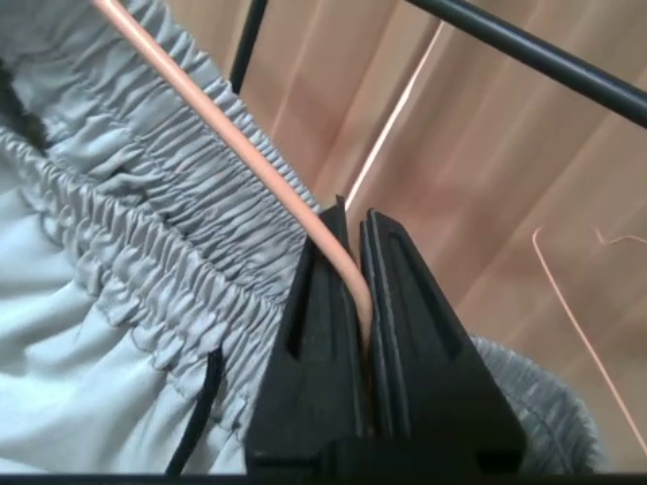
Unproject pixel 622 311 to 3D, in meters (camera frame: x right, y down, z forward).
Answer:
(0.427, 0.099, 0.619)

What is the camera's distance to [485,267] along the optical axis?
2.284 feet

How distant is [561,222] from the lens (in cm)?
62.0

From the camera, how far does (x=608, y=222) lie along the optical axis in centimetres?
58.8

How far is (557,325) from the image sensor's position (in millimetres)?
675

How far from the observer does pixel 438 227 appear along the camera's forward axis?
71.3 cm

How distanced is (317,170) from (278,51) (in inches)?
8.48

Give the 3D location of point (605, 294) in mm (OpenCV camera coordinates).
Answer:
(406, 75, 623)

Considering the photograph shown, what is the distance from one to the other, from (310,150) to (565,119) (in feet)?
1.333

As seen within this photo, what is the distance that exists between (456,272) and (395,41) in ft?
1.226

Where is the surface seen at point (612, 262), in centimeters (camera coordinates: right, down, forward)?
(40.2, 2.7, 60.4)

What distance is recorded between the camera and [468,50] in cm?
59.3

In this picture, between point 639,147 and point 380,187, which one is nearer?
point 639,147

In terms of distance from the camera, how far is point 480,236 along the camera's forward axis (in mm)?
682

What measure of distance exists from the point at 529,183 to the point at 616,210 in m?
0.114

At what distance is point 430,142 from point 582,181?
8.48 inches

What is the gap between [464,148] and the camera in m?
0.647

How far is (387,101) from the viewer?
68.1 centimetres

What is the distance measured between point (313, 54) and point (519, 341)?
22.79 inches
